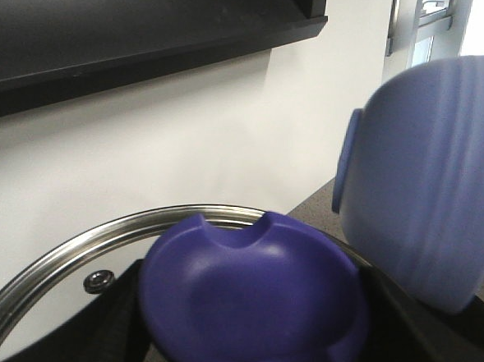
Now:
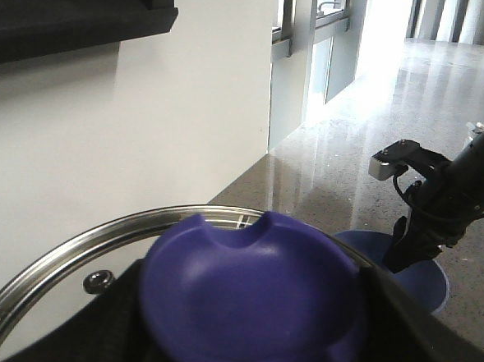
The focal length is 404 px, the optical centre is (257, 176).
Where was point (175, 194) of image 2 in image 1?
[296, 178]
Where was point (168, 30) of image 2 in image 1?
[315, 36]
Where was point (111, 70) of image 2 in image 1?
[262, 70]
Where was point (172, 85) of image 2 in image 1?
[304, 82]
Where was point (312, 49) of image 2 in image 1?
[414, 48]
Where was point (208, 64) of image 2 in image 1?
[333, 64]
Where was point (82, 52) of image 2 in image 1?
[247, 55]
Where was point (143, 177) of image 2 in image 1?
[275, 161]
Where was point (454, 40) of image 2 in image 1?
out of view
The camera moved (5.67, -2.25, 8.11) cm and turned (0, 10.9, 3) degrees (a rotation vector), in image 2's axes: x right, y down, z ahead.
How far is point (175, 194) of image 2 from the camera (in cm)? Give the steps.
Match in image 1: (296, 178)
Lens distortion: small
With the camera's turn undone = (296, 178) rotated by (0, -10.9, -3) degrees = (219, 178)
Shift in x = 219 - 175 = 44 px
Pixels from centre = 219 - 257 = -38 px
Depth = (focal length * move right - pixels from centre * move ahead) / shift = (404 * 5.67 - (-38) * 8.11) / 44 = (2290.68 - (-308.18)) / 44 = 2598.86 / 44 = 59.1 cm
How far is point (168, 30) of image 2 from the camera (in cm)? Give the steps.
Match in image 1: (315, 36)
Lens distortion: small
With the camera's turn undone = (315, 36) rotated by (0, -10.9, -3) degrees = (230, 36)
Shift in x = 230 - 168 = 62 px
Pixels from centre = 230 - 257 = -27 px
Depth = (focal length * move right - pixels from centre * move ahead) / shift = (404 * 5.67 - (-27) * 8.11) / 62 = (2290.68 - (-218.97)) / 62 = 2509.65 / 62 = 40.5 cm
